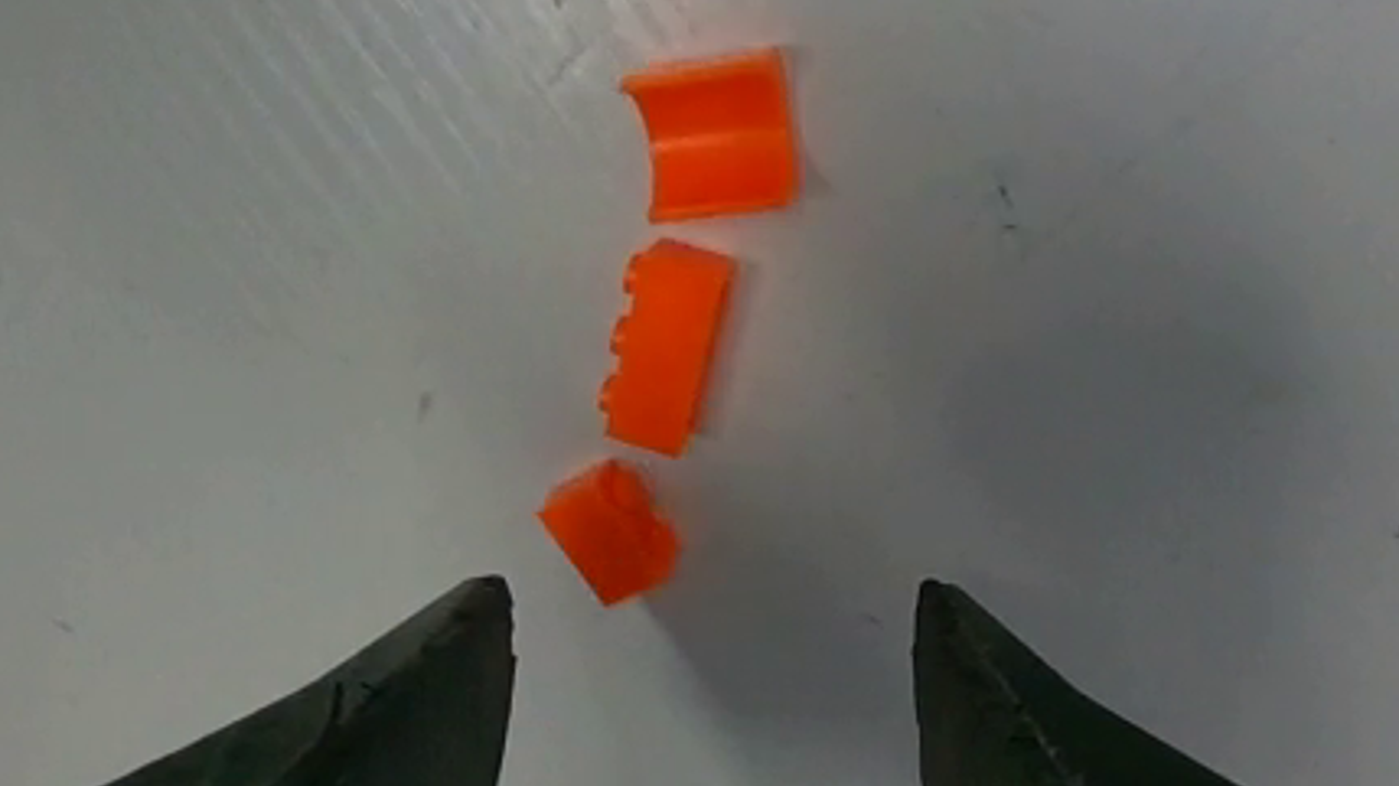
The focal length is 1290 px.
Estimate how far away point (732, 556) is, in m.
0.17
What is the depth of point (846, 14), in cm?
13.6
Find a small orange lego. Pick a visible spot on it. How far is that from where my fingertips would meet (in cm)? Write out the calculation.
Where the fingertips would meet: at (707, 612), depth ≈ 14.9 cm
Small orange lego: at (601, 516), depth ≈ 16.4 cm
Forward = object depth - fingertip depth = 16.4 - 14.9 = 1.5 cm
Right of the fingertips ≈ -1.4 cm
Down from the fingertips ≈ -1.0 cm
Total distance = sqrt(forward^2 + right^2 + down^2) = sqrt(1.5^2 + (-1.4)^2 + (-1.0)^2) = 2.3 cm
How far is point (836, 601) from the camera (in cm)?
16.9
